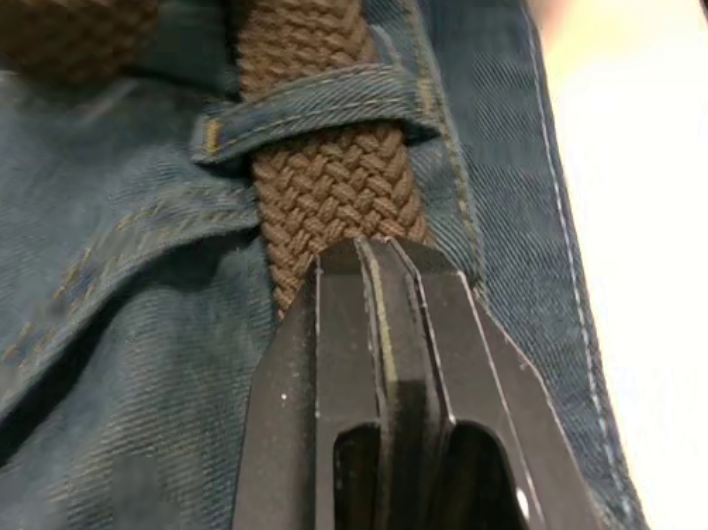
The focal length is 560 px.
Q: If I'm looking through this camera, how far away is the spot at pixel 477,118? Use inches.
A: 5.0 inches
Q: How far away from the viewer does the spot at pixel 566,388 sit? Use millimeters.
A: 98 millimeters
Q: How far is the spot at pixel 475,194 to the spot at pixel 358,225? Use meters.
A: 0.033 meters
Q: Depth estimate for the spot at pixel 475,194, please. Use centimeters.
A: 11.5 centimeters
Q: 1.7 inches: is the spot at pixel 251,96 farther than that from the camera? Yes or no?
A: yes
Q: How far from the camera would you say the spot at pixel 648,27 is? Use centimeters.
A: 16.9 centimeters
